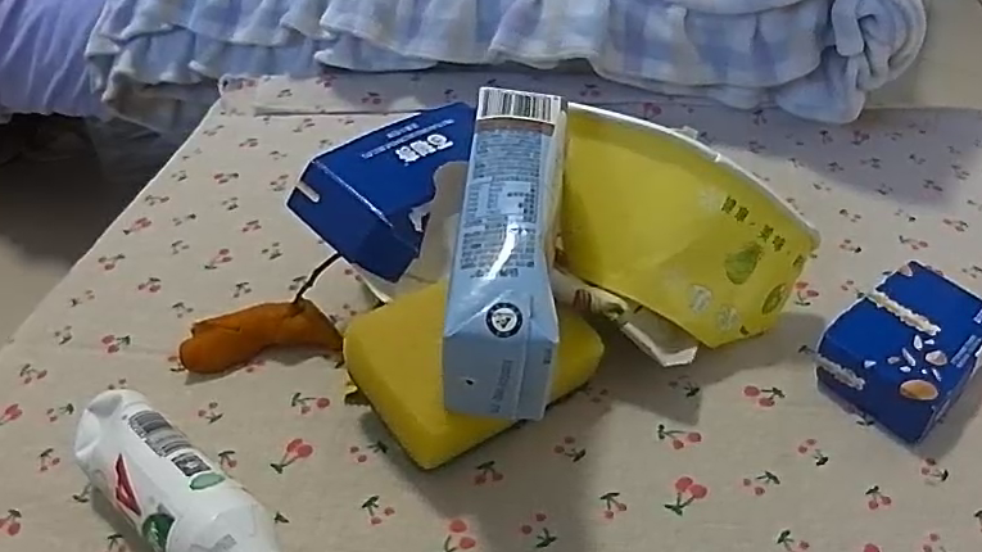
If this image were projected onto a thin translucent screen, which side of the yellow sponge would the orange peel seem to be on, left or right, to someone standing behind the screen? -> right
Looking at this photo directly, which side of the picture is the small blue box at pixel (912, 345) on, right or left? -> right
